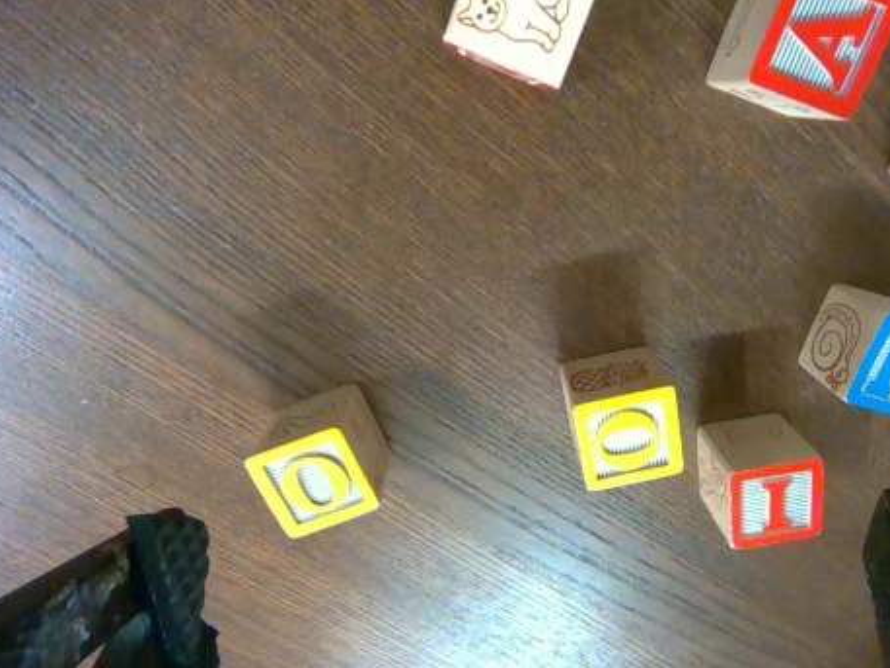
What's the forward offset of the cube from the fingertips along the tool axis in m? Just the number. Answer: 0.098
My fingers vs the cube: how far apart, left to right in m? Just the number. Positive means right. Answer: 0.077
